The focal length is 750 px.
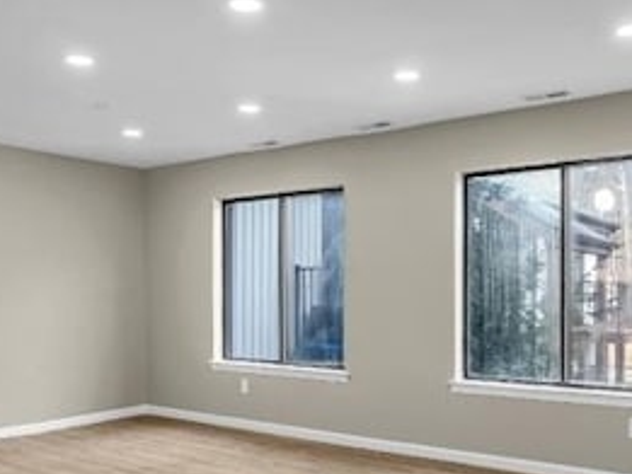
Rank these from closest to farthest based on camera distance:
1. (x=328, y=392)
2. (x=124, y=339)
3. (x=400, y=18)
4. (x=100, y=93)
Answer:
(x=400, y=18) < (x=100, y=93) < (x=328, y=392) < (x=124, y=339)

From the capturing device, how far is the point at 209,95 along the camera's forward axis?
519cm

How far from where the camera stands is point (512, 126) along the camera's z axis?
553 cm

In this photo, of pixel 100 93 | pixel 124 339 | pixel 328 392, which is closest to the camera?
pixel 100 93

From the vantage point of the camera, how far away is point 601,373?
508cm

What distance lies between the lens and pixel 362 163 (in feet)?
20.9

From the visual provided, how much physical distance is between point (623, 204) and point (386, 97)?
1.78 metres

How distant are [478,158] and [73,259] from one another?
3.98 metres

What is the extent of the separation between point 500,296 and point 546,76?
68.0 inches

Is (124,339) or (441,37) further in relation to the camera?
(124,339)

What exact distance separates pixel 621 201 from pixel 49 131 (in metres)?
4.48

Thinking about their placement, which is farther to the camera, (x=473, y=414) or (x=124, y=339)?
(x=124, y=339)

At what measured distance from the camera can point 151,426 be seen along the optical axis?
23.2ft

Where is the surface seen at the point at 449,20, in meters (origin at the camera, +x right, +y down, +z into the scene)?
(0.65, -1.04, 3.74)

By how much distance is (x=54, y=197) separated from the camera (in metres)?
7.18

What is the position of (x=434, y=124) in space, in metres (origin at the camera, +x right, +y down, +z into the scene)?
(0.93, -0.86, 5.94)

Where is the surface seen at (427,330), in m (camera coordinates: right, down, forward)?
(0.88, 0.74, 5.82)

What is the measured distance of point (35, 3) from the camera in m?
3.60

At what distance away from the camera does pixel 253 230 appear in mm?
7460

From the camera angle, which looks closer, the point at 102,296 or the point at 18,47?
the point at 18,47

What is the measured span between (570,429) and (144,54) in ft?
12.0

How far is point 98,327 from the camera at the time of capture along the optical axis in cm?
743

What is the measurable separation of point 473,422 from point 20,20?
156 inches
